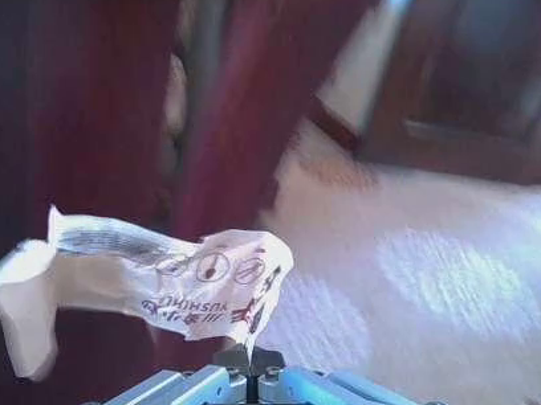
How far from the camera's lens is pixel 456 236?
1.621m

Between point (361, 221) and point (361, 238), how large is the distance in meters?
0.102

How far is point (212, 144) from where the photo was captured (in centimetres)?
35.9

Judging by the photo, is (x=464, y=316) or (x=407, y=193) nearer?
(x=464, y=316)

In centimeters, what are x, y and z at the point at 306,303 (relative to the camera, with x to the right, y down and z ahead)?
(7.8, 22.0, 112.4)

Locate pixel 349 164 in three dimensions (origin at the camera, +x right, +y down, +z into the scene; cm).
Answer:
(27.9, -13.3, 191.1)

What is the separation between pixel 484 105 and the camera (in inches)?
77.77

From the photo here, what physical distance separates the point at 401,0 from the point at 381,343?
1.205 m

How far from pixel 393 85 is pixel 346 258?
0.795 metres

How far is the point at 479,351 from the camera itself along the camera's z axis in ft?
3.755

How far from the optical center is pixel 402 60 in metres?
1.831

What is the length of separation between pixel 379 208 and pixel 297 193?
267mm

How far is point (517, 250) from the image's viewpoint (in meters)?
1.639

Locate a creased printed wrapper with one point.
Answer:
(151, 283)

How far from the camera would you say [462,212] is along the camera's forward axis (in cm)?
178.5

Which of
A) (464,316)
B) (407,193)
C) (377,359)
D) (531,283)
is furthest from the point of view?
(407,193)

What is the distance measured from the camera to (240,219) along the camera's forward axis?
0.415 metres

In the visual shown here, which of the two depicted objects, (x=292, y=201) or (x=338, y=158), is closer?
(x=292, y=201)
